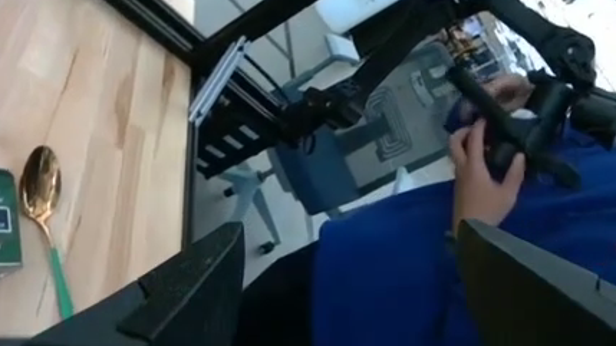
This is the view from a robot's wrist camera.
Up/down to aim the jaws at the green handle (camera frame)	Down
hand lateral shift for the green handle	Left 8.9 inches
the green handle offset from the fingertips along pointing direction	9.4 inches
